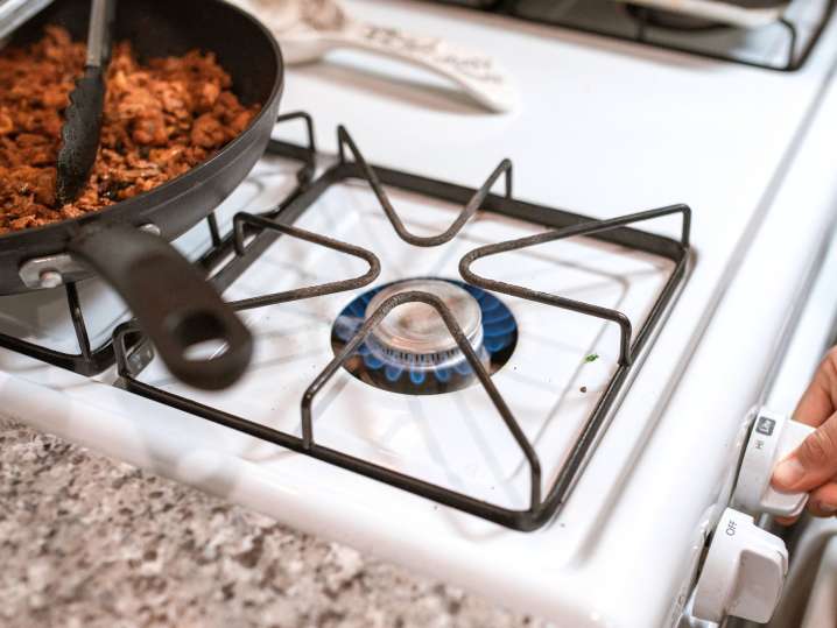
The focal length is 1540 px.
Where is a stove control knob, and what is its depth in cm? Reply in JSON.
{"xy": [764, 463], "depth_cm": 73.8}
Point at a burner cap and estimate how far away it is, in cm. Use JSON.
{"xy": [424, 325], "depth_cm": 73.4}
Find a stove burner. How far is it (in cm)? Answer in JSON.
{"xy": [427, 337], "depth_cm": 72.8}
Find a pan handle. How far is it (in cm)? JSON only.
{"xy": [168, 302], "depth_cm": 58.8}
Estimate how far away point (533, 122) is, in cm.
92.0
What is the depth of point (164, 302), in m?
0.588
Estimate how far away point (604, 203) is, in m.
0.845
